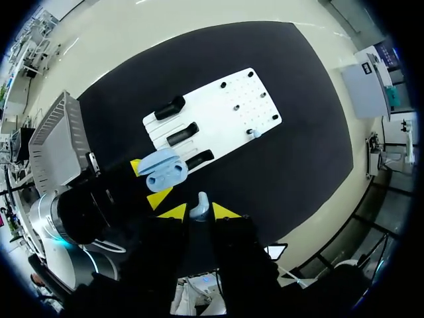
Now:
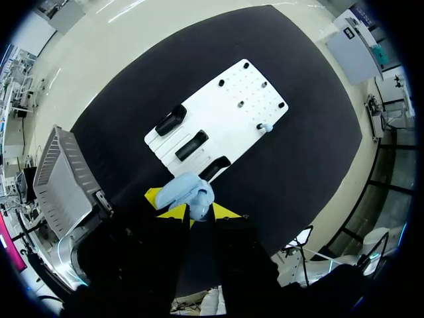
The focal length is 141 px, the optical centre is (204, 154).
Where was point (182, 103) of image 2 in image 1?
[183, 95]
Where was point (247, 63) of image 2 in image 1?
[252, 72]
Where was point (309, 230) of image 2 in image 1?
[282, 247]
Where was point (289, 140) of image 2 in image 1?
[275, 150]
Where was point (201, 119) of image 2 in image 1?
[197, 113]
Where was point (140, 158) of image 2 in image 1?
[134, 137]
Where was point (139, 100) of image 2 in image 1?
[146, 84]
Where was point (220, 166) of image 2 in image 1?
[204, 159]
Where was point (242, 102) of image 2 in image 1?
[238, 106]
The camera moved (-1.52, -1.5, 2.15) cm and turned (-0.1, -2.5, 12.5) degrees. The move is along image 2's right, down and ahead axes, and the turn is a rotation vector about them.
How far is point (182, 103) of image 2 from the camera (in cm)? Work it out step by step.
In image 1: (183, 95)
Lens distortion: too large to triangulate
Depth by eye ≈ 26.7 cm
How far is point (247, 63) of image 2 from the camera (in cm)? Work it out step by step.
In image 1: (252, 72)
Lens distortion: too large to triangulate
Depth by eye ≈ 25.7 cm
